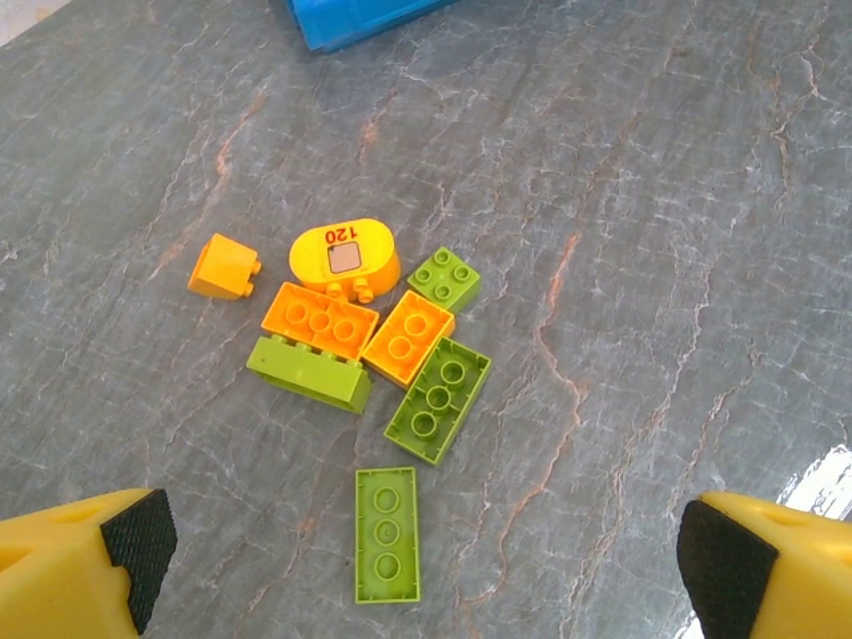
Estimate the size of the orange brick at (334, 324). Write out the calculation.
True span ≈ 6.2 cm
Edge pixels: (273, 303), (369, 337)
Span in pixels = √((369 - 273)² + (337 - 303)²) = 102 px
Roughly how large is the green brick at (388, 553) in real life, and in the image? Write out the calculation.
True span ≈ 6.4 cm
Edge pixels: (388, 469), (388, 602)
Span in pixels = 602 - 469 = 133 px
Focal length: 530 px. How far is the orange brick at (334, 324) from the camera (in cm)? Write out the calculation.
Depth = focal length × true span / span in pixels = 530 × 6.2 / 102 = 32.2 cm
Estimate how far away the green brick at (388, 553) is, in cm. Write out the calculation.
Depth = focal length × true span / span in pixels = 530 × 6.4 / 133 = 25.5 cm
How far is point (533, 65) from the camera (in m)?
0.39
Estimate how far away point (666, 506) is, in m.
0.27
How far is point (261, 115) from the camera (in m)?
0.40
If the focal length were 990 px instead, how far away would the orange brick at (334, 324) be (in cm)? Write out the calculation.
Depth = focal length × true span / span in pixels = 990 × 6.2 / 102 = 60.2 cm
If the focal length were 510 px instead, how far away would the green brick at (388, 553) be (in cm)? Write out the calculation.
Depth = focal length × true span / span in pixels = 510 × 6.4 / 133 = 24.5 cm
